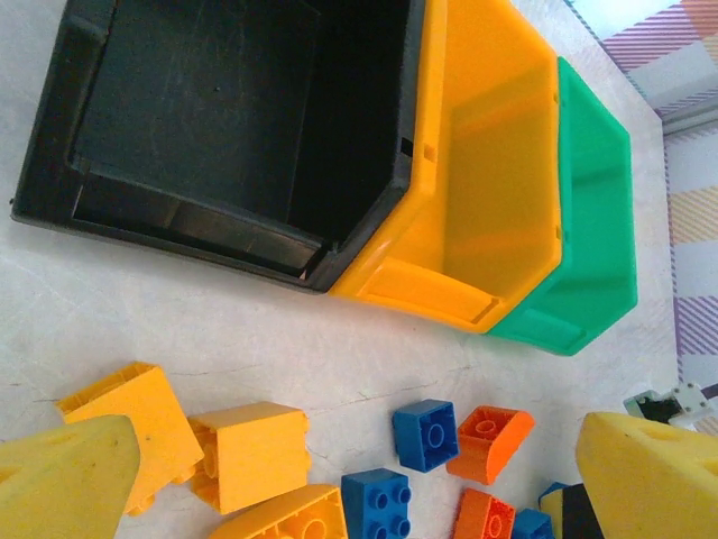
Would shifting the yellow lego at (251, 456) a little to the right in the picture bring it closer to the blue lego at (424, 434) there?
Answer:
yes
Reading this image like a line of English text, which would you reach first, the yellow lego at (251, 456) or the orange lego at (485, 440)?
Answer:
the yellow lego
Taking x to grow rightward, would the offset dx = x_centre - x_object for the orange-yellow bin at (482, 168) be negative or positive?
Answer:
negative
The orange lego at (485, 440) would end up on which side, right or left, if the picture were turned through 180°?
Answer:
left
